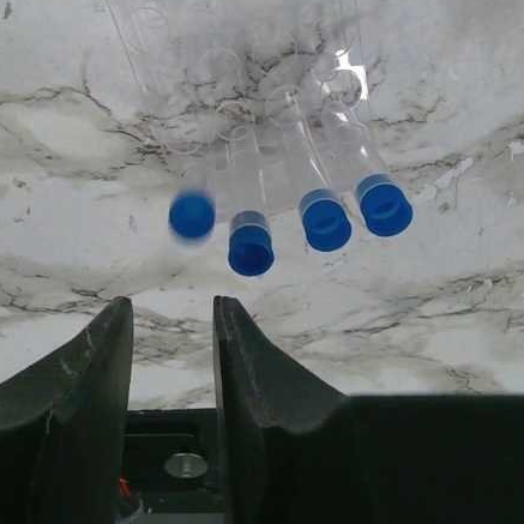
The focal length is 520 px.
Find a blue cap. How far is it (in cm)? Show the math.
Pixel: (385, 206)
Edge pixels: (374, 175), (395, 234)
Size in the image = sqrt((395 - 374)^2 + (234 - 175)^2) = 63 px
Real size ≈ 1.8 cm
Distance = focal length * real size / size in the image = 520 * 1.8 / 63 = 14.9 cm
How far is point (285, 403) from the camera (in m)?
0.075
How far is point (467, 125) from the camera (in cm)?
21.8
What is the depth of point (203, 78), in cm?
20.8
